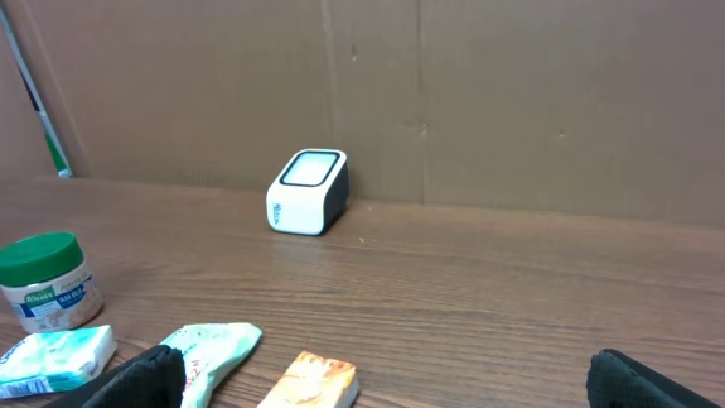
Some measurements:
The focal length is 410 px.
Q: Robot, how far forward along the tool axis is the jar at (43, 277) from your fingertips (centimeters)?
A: Close to 24.1 centimeters.
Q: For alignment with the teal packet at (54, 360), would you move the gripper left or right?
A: The answer is left.
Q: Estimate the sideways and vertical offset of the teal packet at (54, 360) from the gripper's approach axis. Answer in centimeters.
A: Move 27.8 centimeters left and 17.1 centimeters down.
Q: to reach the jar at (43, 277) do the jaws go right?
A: No.
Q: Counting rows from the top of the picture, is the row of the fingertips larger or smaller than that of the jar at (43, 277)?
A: The row number is larger for the fingertips.
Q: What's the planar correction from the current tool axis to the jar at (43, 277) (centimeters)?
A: Go 32.4 centimeters left and 13.2 centimeters down.
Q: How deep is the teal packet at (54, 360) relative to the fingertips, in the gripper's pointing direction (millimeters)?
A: I'd say 178 millimeters.
